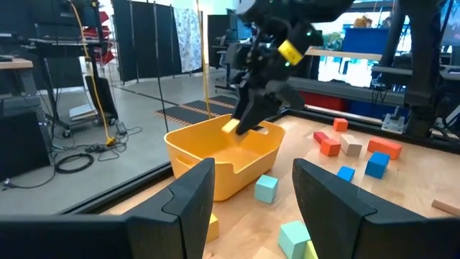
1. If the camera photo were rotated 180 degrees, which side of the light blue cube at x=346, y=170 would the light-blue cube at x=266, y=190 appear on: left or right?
Right.
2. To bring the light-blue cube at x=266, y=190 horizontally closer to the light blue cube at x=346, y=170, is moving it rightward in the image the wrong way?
No.
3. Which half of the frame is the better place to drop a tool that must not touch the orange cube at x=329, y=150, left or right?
Left.
